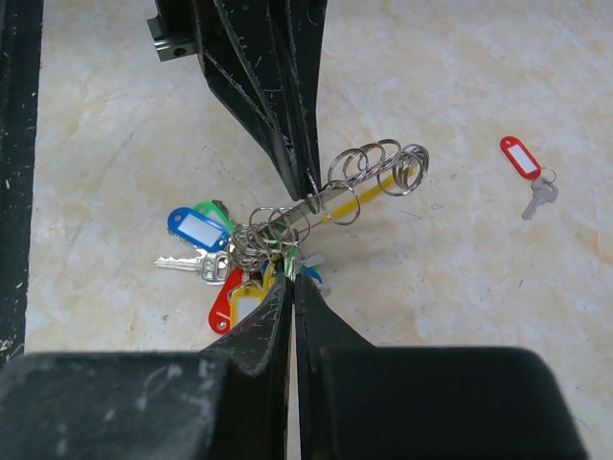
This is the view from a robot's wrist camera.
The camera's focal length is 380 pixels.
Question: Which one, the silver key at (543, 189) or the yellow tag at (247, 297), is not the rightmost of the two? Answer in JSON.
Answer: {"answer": "the yellow tag"}

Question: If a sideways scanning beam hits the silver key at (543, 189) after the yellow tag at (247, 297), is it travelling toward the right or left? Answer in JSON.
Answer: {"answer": "right"}

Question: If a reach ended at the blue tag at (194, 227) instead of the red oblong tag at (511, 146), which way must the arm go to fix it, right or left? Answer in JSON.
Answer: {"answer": "right"}

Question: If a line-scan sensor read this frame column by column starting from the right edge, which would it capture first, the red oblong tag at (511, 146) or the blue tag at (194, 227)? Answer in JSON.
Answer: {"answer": "the red oblong tag"}

